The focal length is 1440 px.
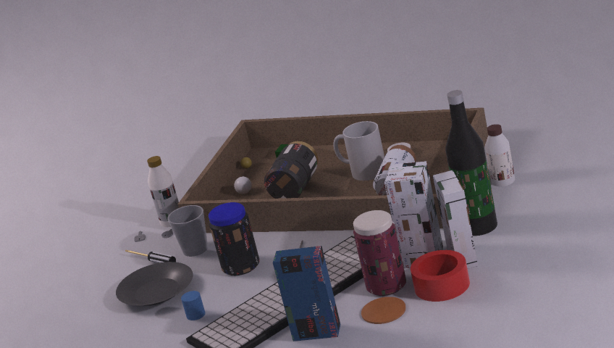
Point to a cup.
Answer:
(190, 229)

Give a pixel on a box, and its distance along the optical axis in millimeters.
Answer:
(307, 293), 2649 millimeters

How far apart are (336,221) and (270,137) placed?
0.48m

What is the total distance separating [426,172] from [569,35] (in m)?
1.06

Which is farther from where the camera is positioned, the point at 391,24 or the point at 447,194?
the point at 391,24

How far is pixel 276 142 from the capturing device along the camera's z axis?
11.344 feet

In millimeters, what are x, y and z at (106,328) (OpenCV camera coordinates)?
(-403, 309, 2894)

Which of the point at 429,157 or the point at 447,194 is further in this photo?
the point at 429,157

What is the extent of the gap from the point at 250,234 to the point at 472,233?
45.1 centimetres

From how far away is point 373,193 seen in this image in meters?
3.15

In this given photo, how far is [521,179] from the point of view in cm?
307.2

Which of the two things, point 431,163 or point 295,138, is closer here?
point 431,163

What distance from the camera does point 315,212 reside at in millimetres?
3041

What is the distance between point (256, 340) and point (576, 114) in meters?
1.02

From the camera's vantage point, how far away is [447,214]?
2.74 m

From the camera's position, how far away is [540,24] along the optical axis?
379.6cm

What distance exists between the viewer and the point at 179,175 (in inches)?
135.85

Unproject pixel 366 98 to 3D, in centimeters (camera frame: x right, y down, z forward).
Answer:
(15.0, -18.8, 361.0)

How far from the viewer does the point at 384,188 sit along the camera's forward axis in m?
3.07
